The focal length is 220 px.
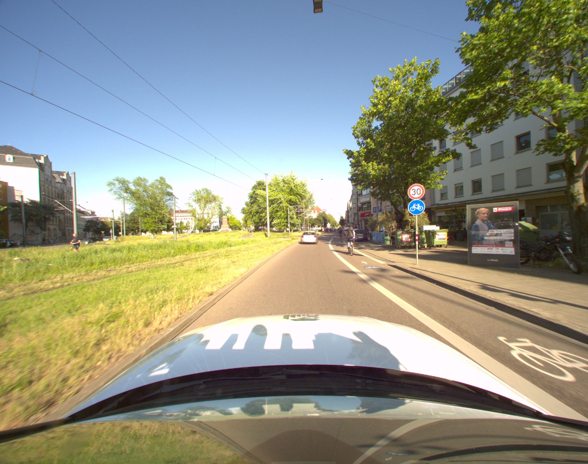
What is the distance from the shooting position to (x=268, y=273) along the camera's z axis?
25.6 ft

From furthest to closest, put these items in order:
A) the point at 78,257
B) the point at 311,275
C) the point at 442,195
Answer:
the point at 442,195 → the point at 78,257 → the point at 311,275

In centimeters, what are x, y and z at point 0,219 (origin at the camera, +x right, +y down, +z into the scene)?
(-1935, -70, 1431)

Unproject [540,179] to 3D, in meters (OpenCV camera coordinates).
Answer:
(19.43, -4.04, 17.63)

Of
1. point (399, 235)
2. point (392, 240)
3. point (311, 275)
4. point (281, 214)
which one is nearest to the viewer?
point (311, 275)

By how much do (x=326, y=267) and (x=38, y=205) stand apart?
262 ft

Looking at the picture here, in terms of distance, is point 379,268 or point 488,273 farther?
point 379,268

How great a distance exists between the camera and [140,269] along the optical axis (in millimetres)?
9123

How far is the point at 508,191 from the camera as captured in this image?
19.9 metres

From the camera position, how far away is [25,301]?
4.71 meters

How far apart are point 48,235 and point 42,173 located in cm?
1745

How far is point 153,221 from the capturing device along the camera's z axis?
72455 mm

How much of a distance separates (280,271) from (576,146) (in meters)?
10.6

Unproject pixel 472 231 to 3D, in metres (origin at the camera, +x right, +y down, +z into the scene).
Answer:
(6.70, 0.02, 8.45)

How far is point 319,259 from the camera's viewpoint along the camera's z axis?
11228 millimetres

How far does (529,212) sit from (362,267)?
1945 cm

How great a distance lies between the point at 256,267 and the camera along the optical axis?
28.4 feet

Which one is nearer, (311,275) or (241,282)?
(241,282)

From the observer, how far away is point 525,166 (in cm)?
1859

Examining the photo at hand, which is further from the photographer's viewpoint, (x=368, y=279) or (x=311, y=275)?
(x=311, y=275)

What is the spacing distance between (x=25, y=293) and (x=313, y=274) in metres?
7.86

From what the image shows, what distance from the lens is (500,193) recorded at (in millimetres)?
20471

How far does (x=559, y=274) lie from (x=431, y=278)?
152 inches
